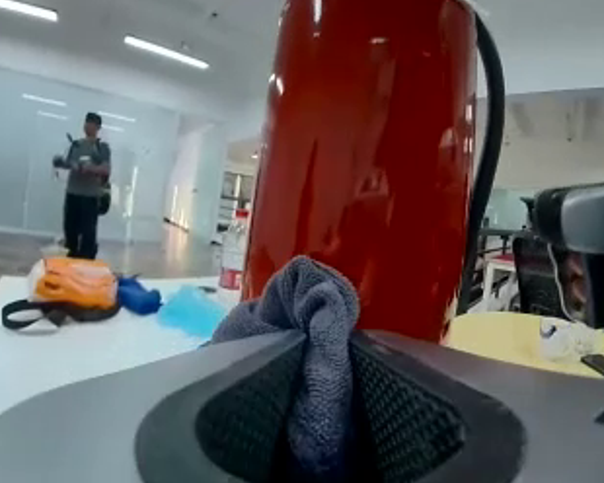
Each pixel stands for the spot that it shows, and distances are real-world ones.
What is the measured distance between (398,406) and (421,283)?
0.067 metres

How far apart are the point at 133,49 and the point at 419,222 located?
580.3 cm

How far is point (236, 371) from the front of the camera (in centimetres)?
8.2

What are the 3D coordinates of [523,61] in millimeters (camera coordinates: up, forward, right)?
(1485, 1811, 1903)

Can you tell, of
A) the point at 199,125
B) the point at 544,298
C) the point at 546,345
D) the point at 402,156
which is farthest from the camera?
the point at 199,125

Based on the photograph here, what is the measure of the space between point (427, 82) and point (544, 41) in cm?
294.5

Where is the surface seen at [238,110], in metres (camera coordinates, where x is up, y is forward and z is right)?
(2.518, 5.277, -1.268)

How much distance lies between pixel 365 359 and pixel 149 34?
576.1cm

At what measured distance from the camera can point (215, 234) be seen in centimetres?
576.9

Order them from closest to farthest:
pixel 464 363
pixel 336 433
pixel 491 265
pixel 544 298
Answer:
pixel 464 363 < pixel 336 433 < pixel 544 298 < pixel 491 265

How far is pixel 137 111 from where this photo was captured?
435.9 cm

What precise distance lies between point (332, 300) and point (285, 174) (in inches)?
2.43

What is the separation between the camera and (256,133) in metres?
4.850

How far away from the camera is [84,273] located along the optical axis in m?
0.499

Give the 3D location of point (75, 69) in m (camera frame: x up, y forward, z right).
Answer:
(2.502, 3.477, -3.617)

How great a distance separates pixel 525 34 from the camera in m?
1.734

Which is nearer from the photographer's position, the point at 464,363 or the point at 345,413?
the point at 464,363

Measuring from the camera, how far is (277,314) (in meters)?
0.119

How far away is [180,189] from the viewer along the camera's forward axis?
230.35 inches

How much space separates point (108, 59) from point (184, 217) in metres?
3.323

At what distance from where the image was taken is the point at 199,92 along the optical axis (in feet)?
16.204

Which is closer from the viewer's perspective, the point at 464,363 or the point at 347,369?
the point at 464,363

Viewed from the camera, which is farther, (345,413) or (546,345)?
(546,345)
